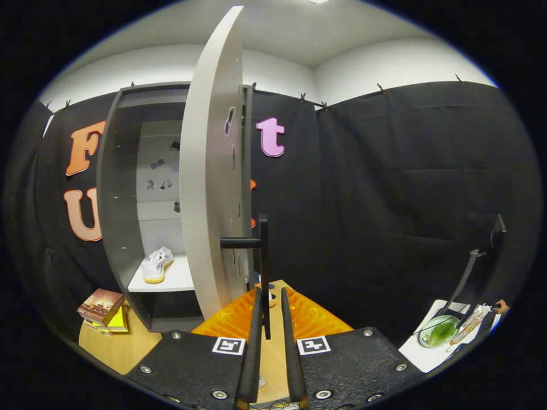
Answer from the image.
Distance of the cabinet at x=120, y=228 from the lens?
The depth is 37.4 centimeters.
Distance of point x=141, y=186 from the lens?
The depth is 55.6 centimeters.
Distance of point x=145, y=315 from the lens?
The depth is 34.9 centimeters.
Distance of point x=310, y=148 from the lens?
The depth is 110.7 centimeters.
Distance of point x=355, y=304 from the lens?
The depth is 95.7 centimeters.
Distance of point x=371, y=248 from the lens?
The depth is 90.4 centimeters.
